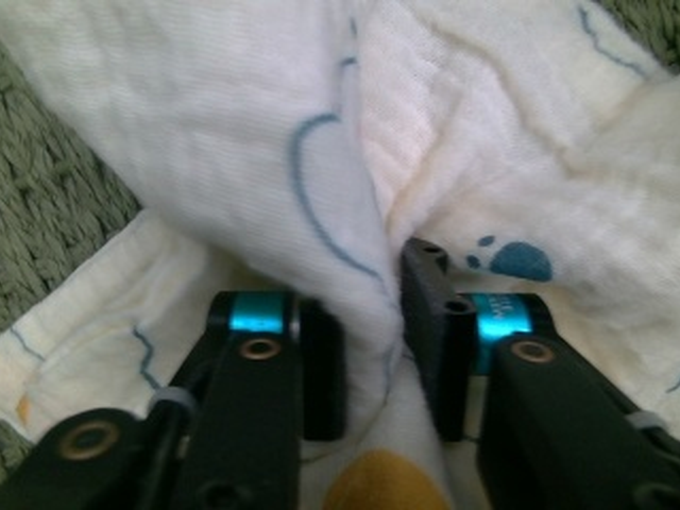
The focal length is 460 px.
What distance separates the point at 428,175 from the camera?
0.293ft

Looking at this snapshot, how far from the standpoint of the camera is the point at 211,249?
0.090 meters

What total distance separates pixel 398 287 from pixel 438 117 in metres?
0.033

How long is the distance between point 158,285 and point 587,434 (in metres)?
0.077

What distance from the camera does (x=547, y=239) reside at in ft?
0.288

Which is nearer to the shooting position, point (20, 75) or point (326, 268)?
point (326, 268)

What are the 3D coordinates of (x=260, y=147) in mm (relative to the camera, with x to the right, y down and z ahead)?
(-13, -18, 76)

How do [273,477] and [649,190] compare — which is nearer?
[273,477]

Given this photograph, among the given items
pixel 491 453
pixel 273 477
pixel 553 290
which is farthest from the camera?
pixel 553 290

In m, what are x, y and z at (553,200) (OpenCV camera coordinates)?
(0.040, -0.010, 0.089)

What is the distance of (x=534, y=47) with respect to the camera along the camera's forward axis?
0.085m

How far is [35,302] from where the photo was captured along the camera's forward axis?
107 mm

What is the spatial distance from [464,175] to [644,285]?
0.038 meters

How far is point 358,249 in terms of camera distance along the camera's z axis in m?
0.081

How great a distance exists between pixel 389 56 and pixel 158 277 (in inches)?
2.45

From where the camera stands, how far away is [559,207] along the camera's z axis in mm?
88

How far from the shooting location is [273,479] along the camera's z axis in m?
0.049

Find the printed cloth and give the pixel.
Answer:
(224, 117)
